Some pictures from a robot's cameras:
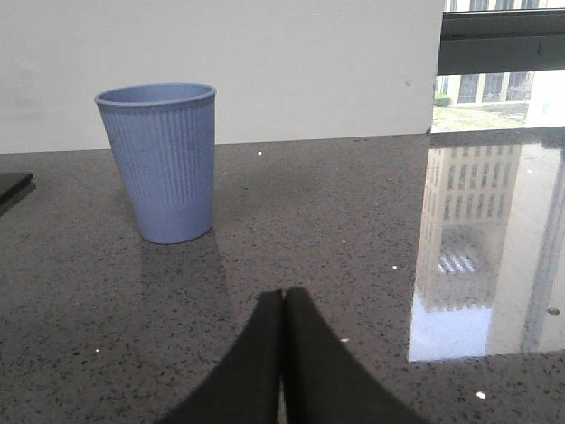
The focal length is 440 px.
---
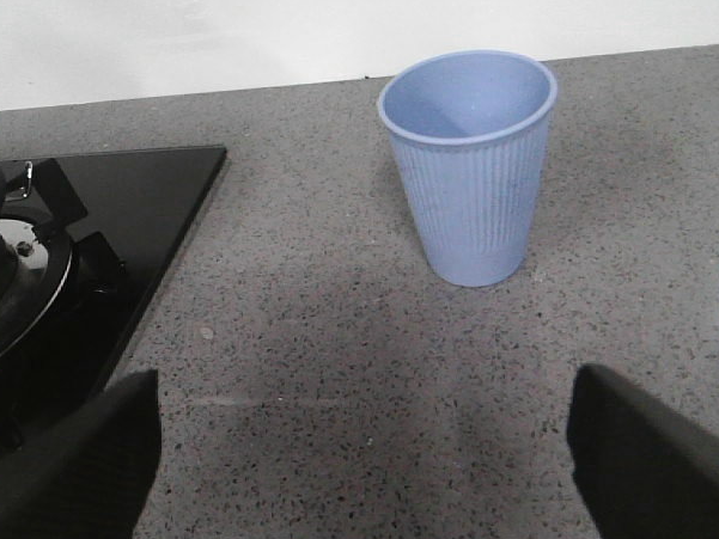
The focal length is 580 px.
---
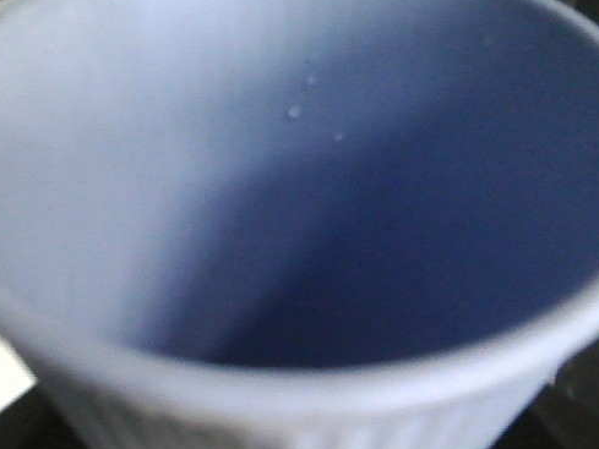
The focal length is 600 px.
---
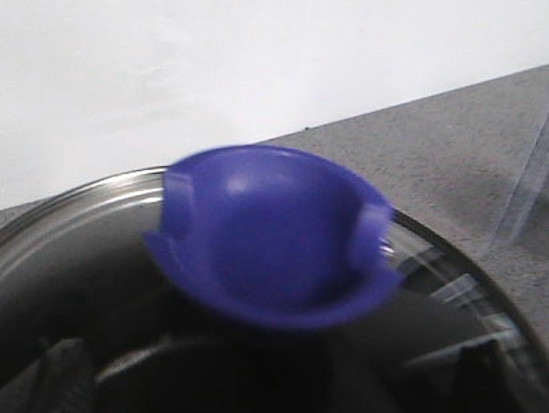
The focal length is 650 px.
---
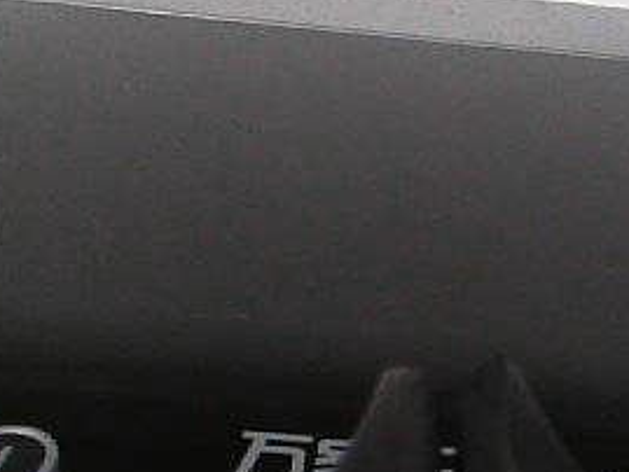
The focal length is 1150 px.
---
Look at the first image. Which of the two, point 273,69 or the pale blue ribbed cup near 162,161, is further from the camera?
point 273,69
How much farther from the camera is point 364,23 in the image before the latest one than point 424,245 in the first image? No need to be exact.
7 inches
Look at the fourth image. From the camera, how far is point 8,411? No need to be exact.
3 inches
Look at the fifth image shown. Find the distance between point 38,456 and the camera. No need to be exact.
7 inches
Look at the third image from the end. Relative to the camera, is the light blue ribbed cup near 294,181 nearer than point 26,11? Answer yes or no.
no
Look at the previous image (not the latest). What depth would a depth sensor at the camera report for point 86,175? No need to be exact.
17 inches
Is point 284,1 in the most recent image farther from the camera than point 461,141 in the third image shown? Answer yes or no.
yes
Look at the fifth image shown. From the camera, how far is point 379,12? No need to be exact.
20 inches
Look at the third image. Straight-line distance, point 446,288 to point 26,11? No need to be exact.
3 inches
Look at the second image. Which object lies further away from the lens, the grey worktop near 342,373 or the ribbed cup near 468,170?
the grey worktop
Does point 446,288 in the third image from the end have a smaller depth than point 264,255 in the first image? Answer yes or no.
yes
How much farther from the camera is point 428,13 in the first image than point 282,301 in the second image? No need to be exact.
6 inches
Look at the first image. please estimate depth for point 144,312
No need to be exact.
10 inches
